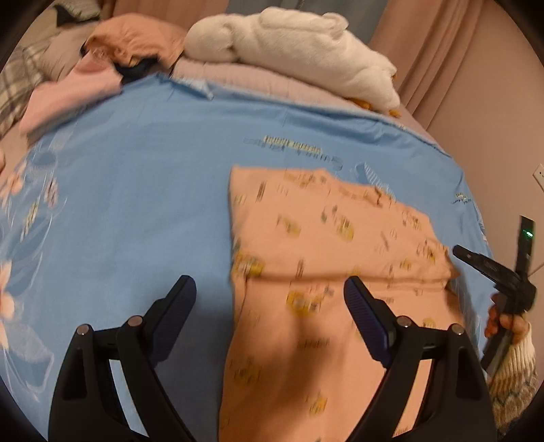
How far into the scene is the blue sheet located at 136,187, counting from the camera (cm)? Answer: 20cm
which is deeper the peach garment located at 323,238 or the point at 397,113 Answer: the point at 397,113
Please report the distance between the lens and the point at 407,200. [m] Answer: 0.37m
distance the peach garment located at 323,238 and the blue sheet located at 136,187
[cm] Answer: 22cm
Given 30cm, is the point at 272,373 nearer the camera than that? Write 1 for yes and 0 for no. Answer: 1
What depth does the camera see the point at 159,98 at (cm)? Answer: 32cm
